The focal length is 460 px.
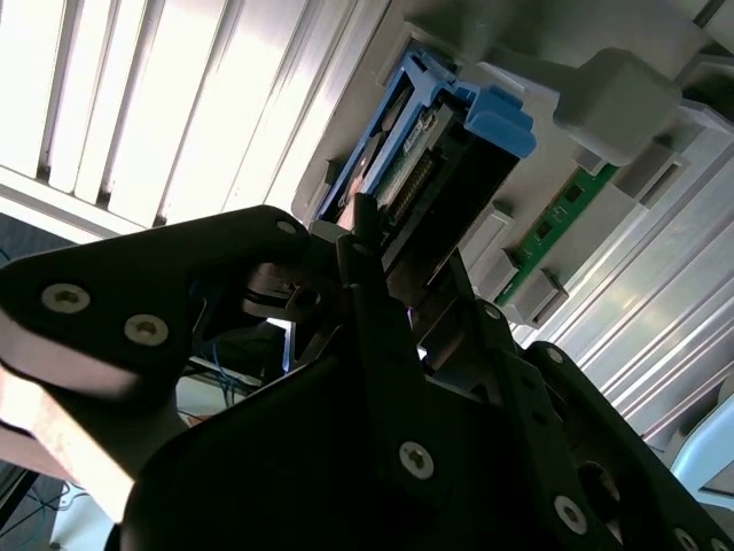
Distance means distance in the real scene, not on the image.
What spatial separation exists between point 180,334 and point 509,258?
0.278m

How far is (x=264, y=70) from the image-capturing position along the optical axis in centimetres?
27.1

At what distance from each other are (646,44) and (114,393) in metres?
0.315

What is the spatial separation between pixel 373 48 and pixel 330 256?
0.193 m

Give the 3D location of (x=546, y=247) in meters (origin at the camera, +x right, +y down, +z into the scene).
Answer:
(0.118, -0.017, 0.296)

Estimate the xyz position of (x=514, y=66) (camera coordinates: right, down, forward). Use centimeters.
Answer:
(7.3, -10.2, 22.1)

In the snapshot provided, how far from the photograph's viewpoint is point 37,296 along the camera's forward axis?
0.065 metres

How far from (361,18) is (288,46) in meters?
0.045

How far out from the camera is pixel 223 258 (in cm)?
9.1

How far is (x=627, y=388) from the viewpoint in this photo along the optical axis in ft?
1.328

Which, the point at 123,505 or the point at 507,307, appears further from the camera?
the point at 507,307

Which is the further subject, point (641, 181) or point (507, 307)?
point (507, 307)

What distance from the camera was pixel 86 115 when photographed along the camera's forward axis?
0.284m

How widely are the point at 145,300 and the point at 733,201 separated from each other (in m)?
0.383

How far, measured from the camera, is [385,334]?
0.286 feet

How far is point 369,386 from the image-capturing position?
0.240 ft

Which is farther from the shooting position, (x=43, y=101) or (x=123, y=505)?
(x=43, y=101)

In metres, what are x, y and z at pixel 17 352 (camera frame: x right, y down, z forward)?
(-0.049, 0.011, 0.063)

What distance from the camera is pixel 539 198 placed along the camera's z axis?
305 millimetres

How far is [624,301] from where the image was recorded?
1.169 ft

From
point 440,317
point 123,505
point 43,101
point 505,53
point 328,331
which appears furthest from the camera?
point 43,101

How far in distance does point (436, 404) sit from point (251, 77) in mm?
254

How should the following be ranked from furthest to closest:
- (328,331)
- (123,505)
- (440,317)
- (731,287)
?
(731,287)
(440,317)
(328,331)
(123,505)
